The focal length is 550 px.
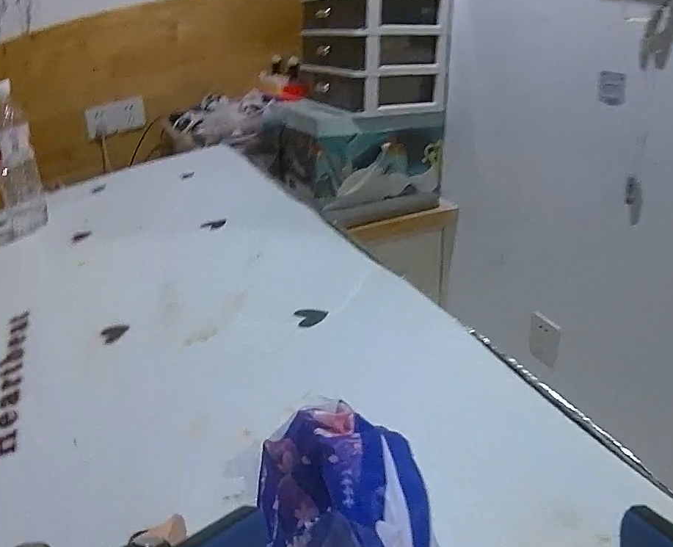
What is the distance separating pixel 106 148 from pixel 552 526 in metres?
1.518

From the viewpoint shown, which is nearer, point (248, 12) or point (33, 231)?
point (33, 231)

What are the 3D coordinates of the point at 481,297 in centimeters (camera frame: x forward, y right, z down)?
(125.0, 33.9, 5.4)

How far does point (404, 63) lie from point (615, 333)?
72.3cm

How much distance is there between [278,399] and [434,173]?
3.439 feet

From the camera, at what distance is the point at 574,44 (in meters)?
0.832

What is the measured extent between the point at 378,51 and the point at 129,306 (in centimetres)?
83.8

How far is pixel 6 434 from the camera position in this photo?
13.38 inches

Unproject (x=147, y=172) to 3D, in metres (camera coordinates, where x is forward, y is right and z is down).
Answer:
(0.903, -0.331, -0.182)

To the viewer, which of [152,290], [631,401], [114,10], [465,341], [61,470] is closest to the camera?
[61,470]

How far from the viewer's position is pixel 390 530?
0.202 meters

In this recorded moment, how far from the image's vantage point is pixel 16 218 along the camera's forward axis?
71.3 cm

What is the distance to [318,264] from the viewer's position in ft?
1.700

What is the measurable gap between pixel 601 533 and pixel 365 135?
3.465 feet

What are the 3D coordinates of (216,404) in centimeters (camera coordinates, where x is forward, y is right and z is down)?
(35.0, -8.2, 8.3)

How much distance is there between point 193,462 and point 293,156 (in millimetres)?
1053

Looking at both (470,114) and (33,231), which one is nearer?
(33,231)

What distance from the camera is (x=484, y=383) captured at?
13.39 inches

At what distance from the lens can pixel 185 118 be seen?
4.537ft

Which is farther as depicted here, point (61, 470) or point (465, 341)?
point (465, 341)

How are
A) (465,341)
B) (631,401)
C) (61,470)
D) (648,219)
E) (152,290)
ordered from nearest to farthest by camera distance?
(61,470)
(465,341)
(152,290)
(648,219)
(631,401)

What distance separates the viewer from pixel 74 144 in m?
1.401

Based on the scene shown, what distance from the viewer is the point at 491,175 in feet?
3.722
